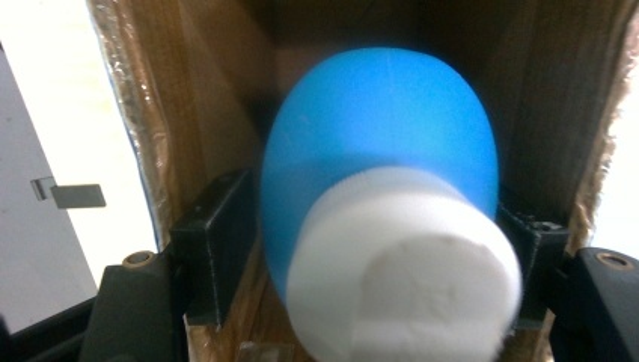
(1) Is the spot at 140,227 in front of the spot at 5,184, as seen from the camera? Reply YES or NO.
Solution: YES
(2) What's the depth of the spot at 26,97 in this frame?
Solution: 25.7 centimetres
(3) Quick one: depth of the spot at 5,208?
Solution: 90.7 centimetres
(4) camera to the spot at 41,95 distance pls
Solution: 25.6 centimetres
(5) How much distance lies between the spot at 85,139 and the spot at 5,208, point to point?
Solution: 94.3 centimetres
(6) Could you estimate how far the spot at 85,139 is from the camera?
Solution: 26.8 centimetres
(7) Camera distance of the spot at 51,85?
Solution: 25.2 centimetres
